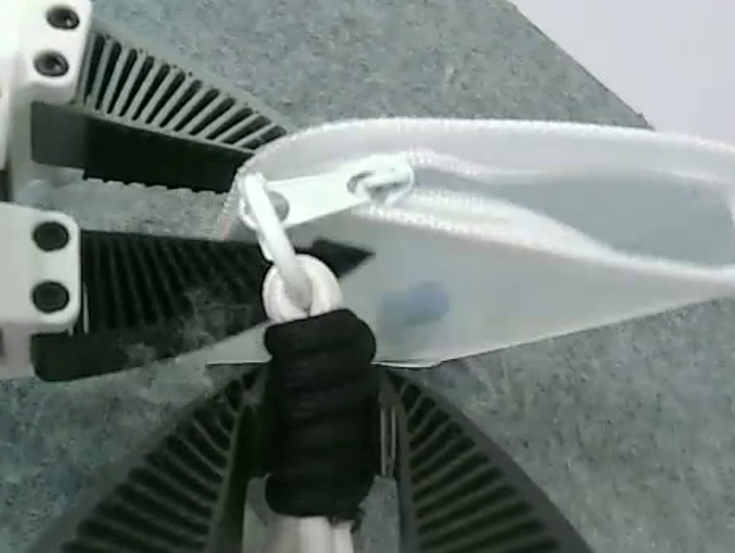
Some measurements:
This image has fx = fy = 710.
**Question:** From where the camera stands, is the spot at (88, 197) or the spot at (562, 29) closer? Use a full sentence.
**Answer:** Comparing the spot at (88, 197) and the spot at (562, 29), the smaller distance from the camera belongs to the spot at (88, 197).

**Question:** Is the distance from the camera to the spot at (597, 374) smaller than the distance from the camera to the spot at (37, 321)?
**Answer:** No.

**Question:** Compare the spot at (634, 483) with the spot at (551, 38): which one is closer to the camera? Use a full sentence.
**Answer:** Weighing the spot at (634, 483) against the spot at (551, 38) for camera distance, the nearer is the spot at (634, 483).

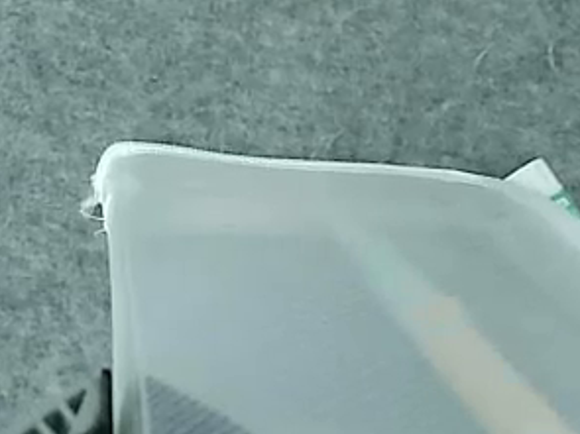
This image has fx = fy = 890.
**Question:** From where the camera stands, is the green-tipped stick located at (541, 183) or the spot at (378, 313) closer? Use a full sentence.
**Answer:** Comparing the green-tipped stick located at (541, 183) and the spot at (378, 313), the smaller distance from the camera belongs to the spot at (378, 313).

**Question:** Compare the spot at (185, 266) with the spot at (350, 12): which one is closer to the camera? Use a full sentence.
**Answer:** Weighing the spot at (185, 266) against the spot at (350, 12) for camera distance, the nearer is the spot at (185, 266).

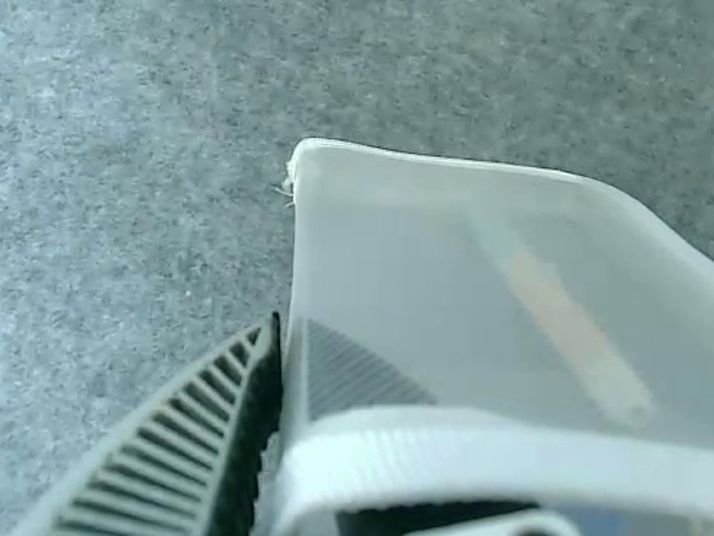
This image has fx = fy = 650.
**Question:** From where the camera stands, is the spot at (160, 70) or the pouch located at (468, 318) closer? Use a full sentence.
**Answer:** Comparing the spot at (160, 70) and the pouch located at (468, 318), the smaller distance from the camera belongs to the pouch located at (468, 318).

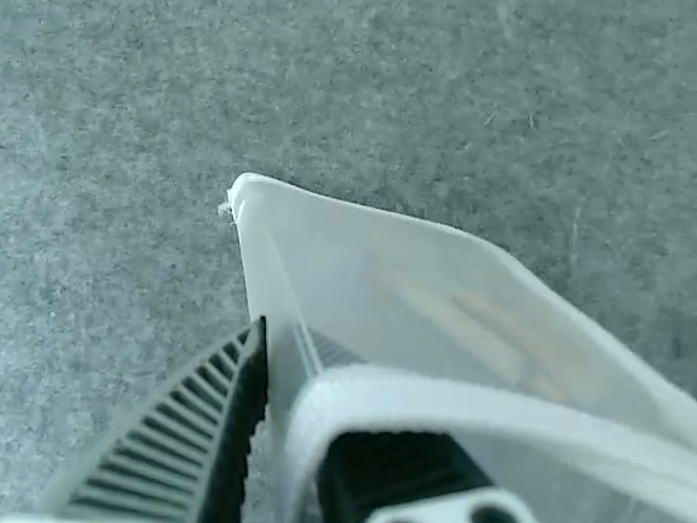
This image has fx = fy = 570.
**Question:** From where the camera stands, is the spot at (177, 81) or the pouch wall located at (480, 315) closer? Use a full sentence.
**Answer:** Comparing the spot at (177, 81) and the pouch wall located at (480, 315), the smaller distance from the camera belongs to the pouch wall located at (480, 315).

